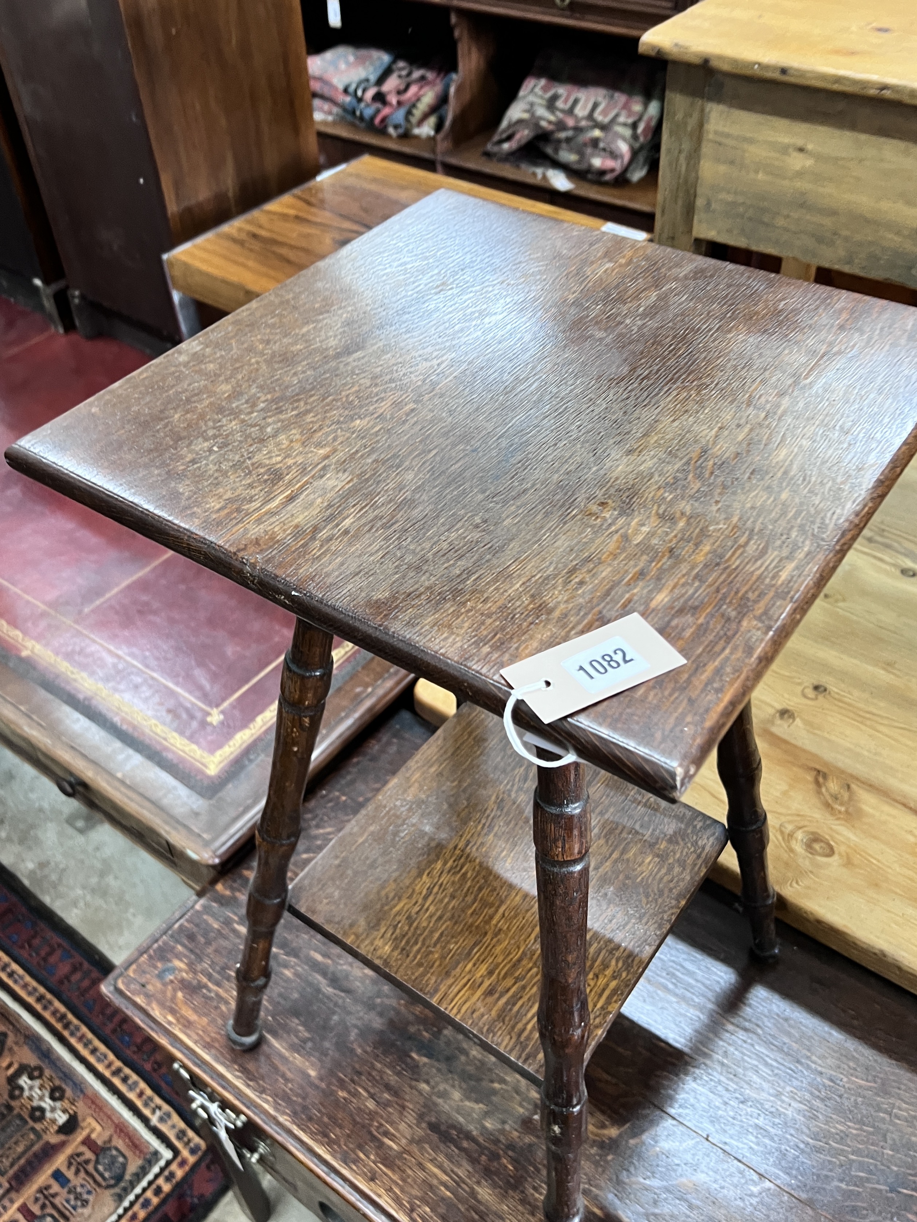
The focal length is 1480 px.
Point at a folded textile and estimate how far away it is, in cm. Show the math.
Pixel: (586, 116)
Edge pixels: (500, 122), (662, 110)
Size in the image = √((662 − 500)² + (122 − 110)²) = 162 px
Physical size ≈ 30.4 cm
Distance from the camera = focal length × physical size ÷ size in the image = 1480 × 30.4 ÷ 162 = 277.7 cm
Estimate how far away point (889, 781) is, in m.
1.657
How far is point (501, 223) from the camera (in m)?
1.464
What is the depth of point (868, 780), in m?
1.661
